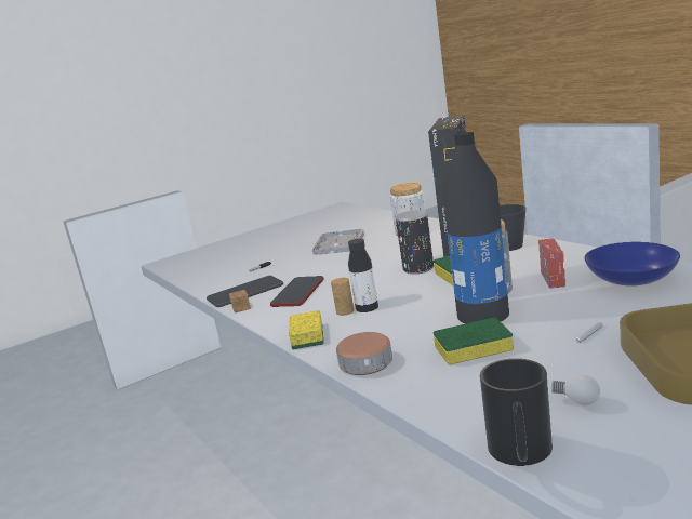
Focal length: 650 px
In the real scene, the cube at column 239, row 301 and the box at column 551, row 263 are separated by 60.5 centimetres, point to point.
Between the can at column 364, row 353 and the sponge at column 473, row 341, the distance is 16.1 centimetres.
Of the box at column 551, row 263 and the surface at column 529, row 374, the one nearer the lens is the surface at column 529, row 374.
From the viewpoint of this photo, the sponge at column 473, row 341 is 96.8 centimetres away.
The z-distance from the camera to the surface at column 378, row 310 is 120.7 centimetres.
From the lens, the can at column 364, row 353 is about 97.4 centimetres away.
